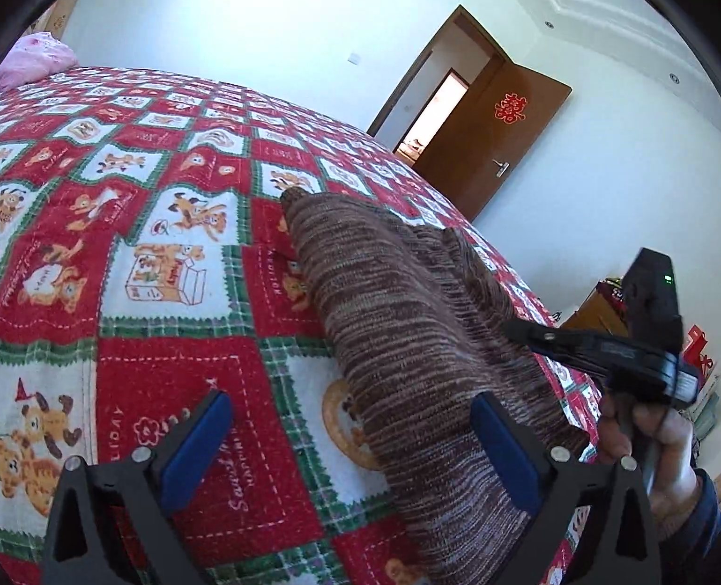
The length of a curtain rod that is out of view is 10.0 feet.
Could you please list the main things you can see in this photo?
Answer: Patterned bedspread, brown knit garment, door, hand-held gripper, hand
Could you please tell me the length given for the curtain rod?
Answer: The curtain rod's given length is 10.0 feet.
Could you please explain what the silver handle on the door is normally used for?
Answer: It is normally used for opening and closing the door.
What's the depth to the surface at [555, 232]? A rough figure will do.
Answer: The surface at [555, 232] has a depth from the camera of 1.7 metres.
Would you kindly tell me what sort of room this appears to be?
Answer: It appears to be a bedroom with pale walls.
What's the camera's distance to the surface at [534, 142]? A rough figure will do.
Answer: The distance between the lens and the surface at [534, 142] is 1.8 metres.
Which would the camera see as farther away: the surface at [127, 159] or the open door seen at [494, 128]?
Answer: Comparing the surface at [127, 159] with the open door seen at [494, 128], the object at greater depth is the open door seen at [494, 128].
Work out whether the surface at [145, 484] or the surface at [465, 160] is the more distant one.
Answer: Of the surface at [145, 484] and the surface at [465, 160], the one with the larger depth is the surface at [465, 160].
